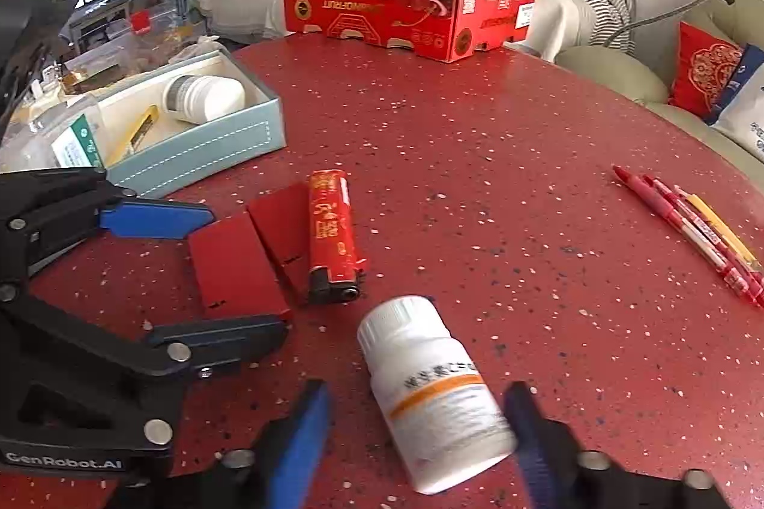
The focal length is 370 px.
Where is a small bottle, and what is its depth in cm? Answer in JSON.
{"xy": [448, 425], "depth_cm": 9.5}
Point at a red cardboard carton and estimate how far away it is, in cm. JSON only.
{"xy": [438, 16], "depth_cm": 31.3}
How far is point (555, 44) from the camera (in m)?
0.725
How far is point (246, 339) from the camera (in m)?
0.116
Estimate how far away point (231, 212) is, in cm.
18.1
